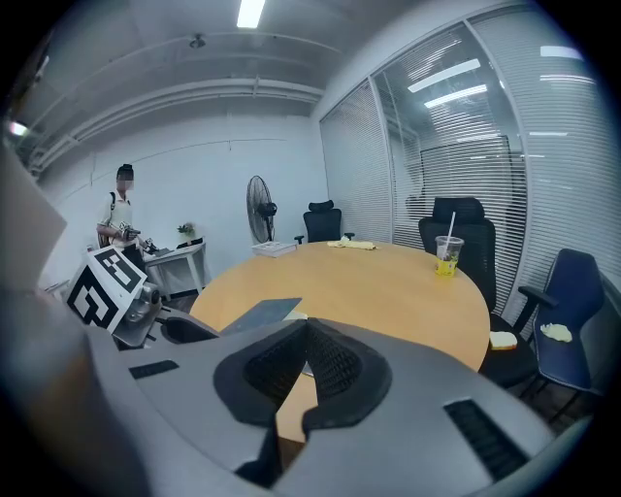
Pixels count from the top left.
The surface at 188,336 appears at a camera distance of 6 in.
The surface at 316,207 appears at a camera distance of 76 in.
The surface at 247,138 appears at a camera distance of 70 in.
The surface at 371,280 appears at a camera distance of 17 in.
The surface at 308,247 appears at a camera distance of 36 in.
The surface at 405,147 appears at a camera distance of 39 in.
